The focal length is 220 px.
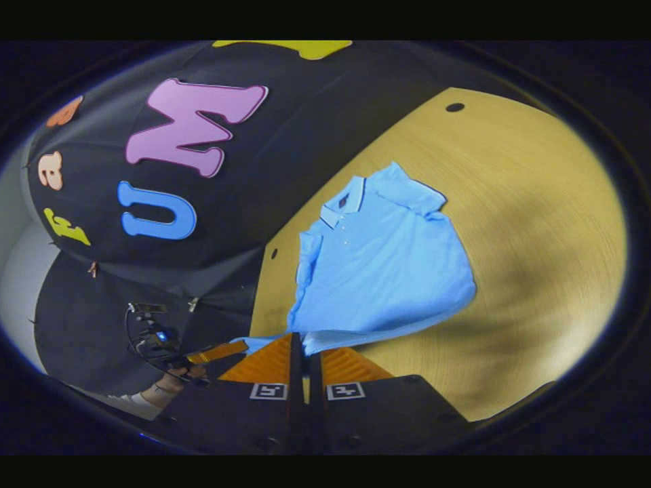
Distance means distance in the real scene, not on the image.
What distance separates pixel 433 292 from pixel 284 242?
1.925 ft

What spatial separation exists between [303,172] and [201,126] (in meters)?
0.337

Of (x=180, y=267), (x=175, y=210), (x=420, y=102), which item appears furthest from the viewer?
(x=180, y=267)

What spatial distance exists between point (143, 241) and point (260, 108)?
69.1 cm

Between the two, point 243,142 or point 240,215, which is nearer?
point 243,142

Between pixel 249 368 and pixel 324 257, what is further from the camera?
pixel 324 257

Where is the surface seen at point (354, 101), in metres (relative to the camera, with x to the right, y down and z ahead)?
(0.086, -0.416, 0.442)

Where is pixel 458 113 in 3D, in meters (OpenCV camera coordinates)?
(0.280, -0.299, 0.302)

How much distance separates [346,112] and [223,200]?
468 mm

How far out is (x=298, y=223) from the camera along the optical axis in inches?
28.77

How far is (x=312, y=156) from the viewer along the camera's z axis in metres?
0.577

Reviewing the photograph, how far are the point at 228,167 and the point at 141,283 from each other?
77.6cm

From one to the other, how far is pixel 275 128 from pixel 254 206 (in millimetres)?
306

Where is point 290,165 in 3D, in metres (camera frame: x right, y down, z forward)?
(-0.097, -0.261, 0.584)

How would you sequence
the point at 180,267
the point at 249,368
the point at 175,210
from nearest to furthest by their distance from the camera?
the point at 249,368 < the point at 175,210 < the point at 180,267

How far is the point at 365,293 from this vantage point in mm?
362

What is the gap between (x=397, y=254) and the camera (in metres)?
0.340

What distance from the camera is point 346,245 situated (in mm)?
462

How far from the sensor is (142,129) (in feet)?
1.105

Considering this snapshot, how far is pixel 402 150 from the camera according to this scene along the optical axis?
16.58 inches

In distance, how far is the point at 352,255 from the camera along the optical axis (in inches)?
17.14

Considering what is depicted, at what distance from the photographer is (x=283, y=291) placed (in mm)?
639

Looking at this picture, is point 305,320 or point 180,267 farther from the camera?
point 180,267
